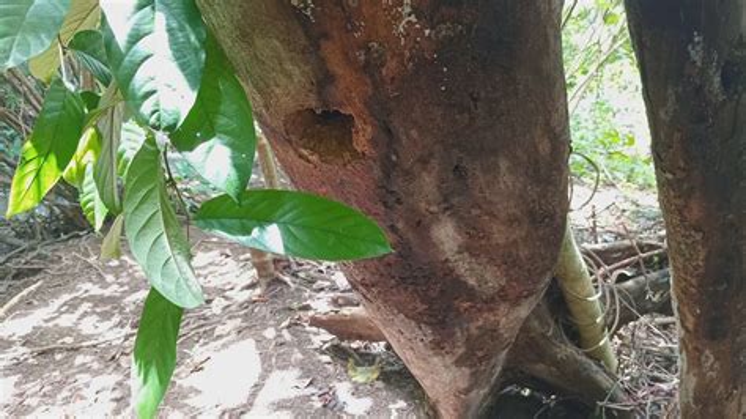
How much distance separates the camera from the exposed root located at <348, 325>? I'd say 197.4 cm.
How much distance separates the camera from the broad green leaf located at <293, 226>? I'd say 92.0 cm.
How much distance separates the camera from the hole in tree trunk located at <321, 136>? I'd say 118.4 cm.
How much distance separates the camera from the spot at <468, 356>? I'd say 145.8 cm.
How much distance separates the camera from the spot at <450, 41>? I'd say 108.2 cm.
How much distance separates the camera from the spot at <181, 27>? I'd say 86.3 cm.
